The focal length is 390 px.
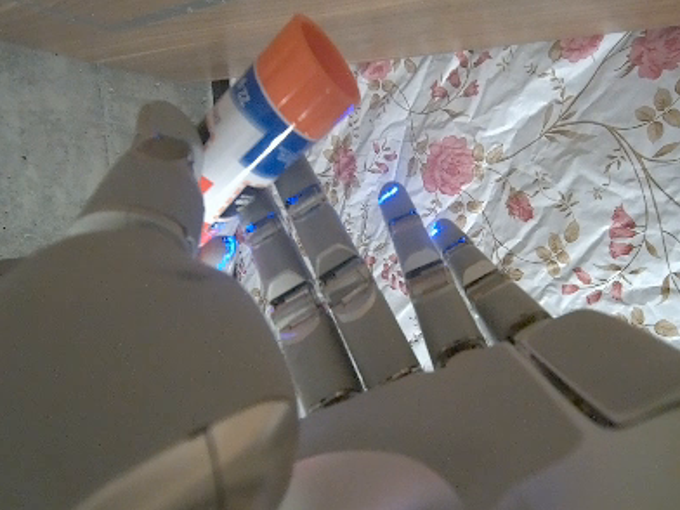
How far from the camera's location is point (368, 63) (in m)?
0.612

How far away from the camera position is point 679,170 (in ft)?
1.235

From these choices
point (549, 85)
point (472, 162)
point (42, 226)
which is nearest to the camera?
point (549, 85)

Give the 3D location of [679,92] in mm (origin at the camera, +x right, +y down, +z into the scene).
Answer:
(361, -159, 377)

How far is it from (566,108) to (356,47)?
11.24 inches

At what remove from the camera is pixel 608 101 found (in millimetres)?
422

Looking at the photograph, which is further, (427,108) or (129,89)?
(129,89)

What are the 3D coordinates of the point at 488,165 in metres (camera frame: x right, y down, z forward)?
(0.210, -0.114, 0.526)

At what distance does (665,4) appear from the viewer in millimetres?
335

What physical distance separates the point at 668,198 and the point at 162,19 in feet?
1.991

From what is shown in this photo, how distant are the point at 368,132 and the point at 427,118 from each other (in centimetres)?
10.6

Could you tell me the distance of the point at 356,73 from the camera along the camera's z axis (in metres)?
0.627

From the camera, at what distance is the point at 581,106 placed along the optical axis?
442 mm

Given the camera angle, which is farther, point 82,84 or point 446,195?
point 82,84

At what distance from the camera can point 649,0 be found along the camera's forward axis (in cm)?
33.5

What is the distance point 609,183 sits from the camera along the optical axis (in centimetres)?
42.2

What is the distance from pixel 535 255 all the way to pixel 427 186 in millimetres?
183

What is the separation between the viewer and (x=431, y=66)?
1.828 feet

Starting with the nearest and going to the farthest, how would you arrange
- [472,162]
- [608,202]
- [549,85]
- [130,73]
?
[608,202], [549,85], [472,162], [130,73]

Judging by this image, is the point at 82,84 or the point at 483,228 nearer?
the point at 483,228

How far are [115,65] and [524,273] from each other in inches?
29.41

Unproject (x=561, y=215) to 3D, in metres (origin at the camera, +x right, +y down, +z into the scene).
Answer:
(0.281, -0.045, 0.460)

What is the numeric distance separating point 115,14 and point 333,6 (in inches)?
10.43
